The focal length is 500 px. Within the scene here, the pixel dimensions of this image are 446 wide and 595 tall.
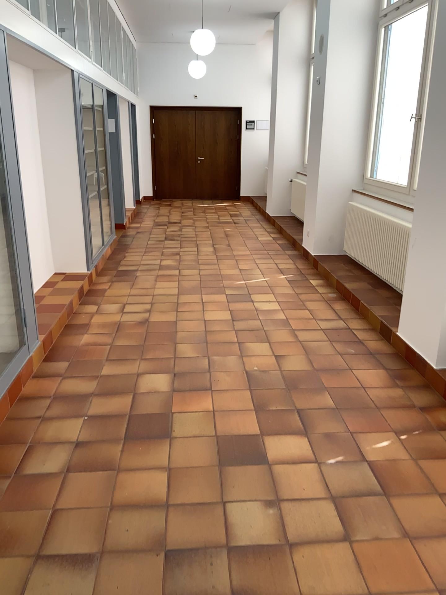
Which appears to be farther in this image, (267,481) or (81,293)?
(81,293)

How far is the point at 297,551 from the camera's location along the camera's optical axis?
6.47 feet

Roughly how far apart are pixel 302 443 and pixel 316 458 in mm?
126

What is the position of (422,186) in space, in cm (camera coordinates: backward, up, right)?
(-338, 72, 137)

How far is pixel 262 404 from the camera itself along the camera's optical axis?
9.91 feet

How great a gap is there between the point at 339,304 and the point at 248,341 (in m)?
1.27

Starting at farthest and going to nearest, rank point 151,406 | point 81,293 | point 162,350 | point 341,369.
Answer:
1. point 81,293
2. point 162,350
3. point 341,369
4. point 151,406

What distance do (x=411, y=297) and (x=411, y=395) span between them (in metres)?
0.80

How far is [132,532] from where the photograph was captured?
2.04 metres

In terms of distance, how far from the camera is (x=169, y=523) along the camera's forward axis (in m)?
2.09

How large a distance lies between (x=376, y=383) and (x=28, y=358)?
2.31m

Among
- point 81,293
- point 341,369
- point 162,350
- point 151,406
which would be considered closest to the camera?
point 151,406

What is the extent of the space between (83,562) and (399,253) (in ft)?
11.5

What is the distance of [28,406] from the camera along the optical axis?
9.73 ft

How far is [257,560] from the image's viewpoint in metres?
1.92

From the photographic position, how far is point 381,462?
2.51m

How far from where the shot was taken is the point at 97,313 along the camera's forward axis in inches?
174

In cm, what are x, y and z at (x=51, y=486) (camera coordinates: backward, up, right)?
(-231, -90, -79)

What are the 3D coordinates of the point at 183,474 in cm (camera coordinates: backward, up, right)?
(-240, -88, -19)

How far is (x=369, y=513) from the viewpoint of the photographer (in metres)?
2.17

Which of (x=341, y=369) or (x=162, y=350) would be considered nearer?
(x=341, y=369)

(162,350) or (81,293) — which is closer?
(162,350)

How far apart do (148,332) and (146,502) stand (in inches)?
77.3
